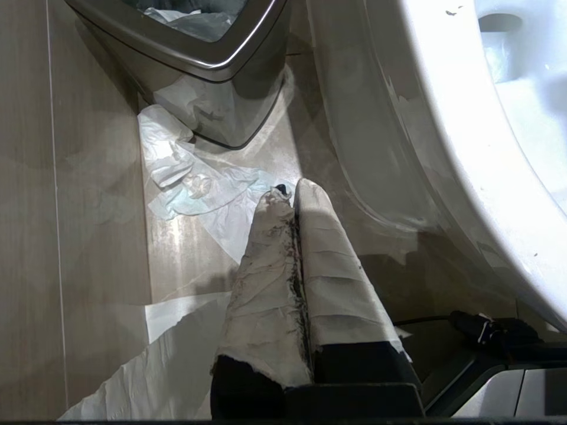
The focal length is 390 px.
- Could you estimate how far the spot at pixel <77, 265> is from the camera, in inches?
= 17.2
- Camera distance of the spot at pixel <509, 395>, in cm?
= 43.6
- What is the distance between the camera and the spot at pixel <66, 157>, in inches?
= 17.1
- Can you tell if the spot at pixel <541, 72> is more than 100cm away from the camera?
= no
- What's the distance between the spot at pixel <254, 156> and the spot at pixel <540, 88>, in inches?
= 17.6
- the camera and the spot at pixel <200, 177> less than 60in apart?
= yes
